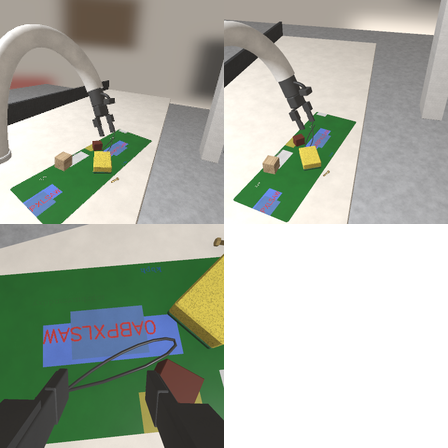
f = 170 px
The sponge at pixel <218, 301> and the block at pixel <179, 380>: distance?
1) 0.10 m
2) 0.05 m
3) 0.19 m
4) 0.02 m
1)
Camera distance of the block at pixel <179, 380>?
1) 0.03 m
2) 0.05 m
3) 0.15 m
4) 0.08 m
3)
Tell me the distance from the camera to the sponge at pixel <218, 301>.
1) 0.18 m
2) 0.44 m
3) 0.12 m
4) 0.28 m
1)
